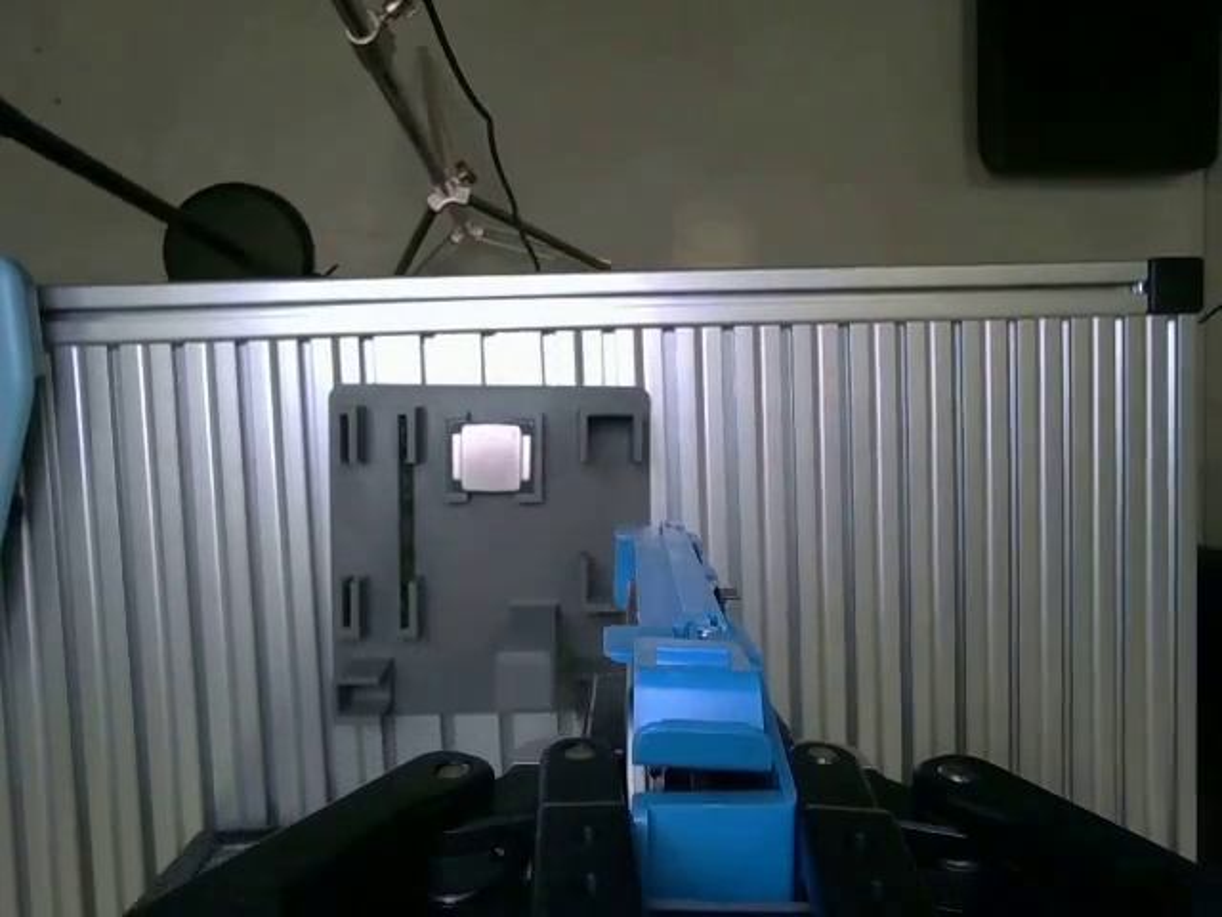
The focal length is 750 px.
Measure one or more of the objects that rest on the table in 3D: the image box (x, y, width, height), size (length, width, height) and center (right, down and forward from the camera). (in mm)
- gray plastic fixture board: [330, 386, 319, 330], [211, 201, 144], [-72, 63, 426] mm

